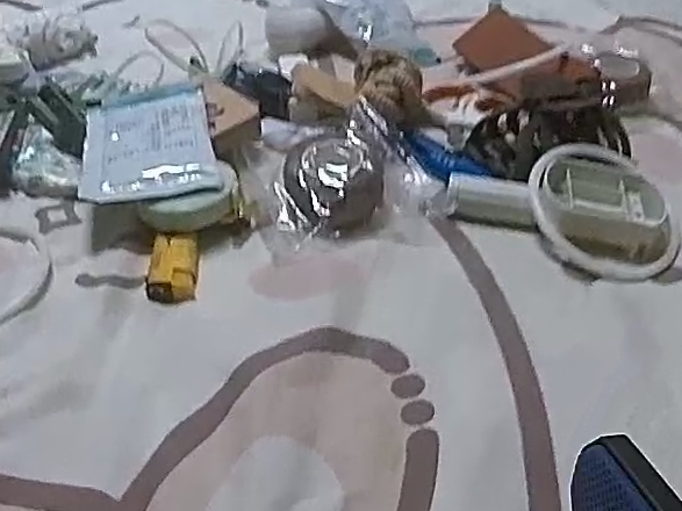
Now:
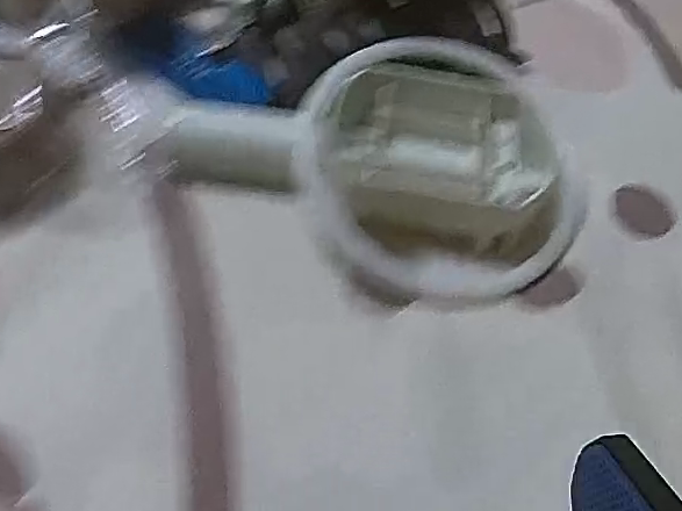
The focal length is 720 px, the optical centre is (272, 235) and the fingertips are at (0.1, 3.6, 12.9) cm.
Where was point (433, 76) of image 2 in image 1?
[592, 165]
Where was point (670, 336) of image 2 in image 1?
out of view
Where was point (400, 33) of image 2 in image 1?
[571, 140]
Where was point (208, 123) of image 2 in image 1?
[474, 183]
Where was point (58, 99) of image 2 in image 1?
[381, 164]
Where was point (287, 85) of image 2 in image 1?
[505, 167]
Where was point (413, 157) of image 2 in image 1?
[589, 206]
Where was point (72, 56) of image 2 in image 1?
[380, 141]
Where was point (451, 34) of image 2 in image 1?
[598, 143]
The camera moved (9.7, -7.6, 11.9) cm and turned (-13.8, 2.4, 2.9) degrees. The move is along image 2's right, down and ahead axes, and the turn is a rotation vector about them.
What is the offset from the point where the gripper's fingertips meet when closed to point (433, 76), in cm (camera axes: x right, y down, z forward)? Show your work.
In image 1: (592, 165)
Lens distortion: too large to triangulate
Depth ~ 20.5 cm
Right of the camera ~ 4.8 cm
Down from the camera ~ -4.7 cm
From the fingertips = (right, down, depth) - fingertips = (4.8, -4.7, 20.5) - (0.1, 3.6, 12.9) = (4.7, -8.3, 7.6) cm
Is that point where the fingertips would close? no
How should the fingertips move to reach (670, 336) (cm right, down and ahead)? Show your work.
In image 1: out of view, so can't triangulate
Depth ~ 16.4 cm
Right of the camera ~ 10.3 cm
Down from the camera ~ 2.6 cm
From the fingertips = (right, down, depth) - fingertips = (10.3, 2.6, 16.4) - (0.1, 3.6, 12.9) = (10.2, -1.0, 3.5) cm
Is that point where the fingertips would close? no
